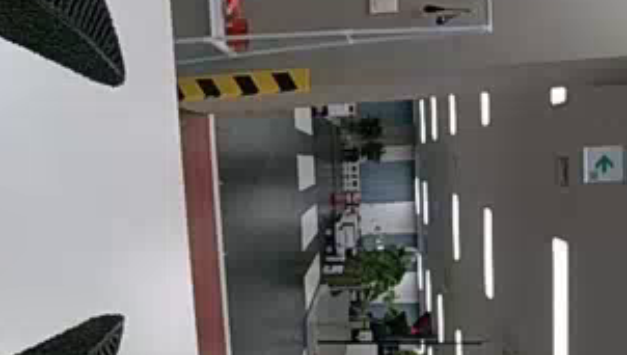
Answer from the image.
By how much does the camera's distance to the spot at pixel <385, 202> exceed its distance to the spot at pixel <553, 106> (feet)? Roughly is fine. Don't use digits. eighteen feet
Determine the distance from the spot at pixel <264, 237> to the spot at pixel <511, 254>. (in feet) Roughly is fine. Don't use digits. ten feet
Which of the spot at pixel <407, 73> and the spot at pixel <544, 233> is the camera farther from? the spot at pixel <544, 233>
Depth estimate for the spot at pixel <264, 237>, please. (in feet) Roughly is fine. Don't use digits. fifteen feet
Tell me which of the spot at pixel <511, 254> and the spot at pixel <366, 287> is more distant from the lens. the spot at pixel <366, 287>
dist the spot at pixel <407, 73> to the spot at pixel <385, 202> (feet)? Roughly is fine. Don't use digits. twenty-five feet
